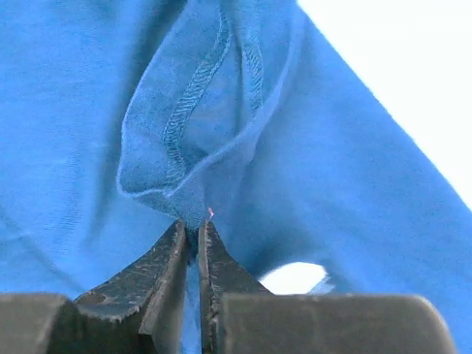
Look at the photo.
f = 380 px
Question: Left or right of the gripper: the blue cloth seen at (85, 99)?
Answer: Left.

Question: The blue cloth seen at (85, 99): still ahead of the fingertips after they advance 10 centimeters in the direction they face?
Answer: Nope.

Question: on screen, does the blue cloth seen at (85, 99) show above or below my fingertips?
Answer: Above.

